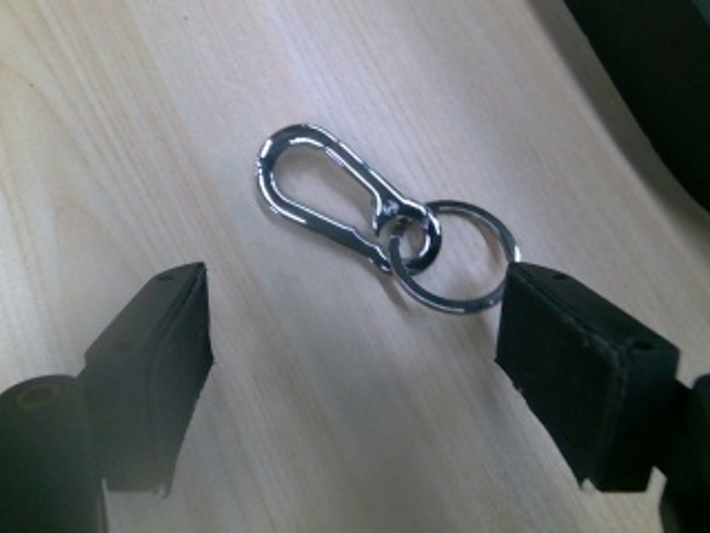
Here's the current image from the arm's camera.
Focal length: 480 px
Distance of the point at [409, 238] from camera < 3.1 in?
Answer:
No
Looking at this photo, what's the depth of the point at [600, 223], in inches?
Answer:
4.9 in
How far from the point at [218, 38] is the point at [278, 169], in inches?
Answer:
1.5 in
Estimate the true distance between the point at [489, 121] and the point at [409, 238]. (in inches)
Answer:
1.4 in
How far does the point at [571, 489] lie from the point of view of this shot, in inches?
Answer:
4.6 in
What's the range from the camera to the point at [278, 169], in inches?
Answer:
4.8 in
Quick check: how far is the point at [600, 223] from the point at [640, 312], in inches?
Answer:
0.9 in
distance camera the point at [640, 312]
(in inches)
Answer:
4.8 in
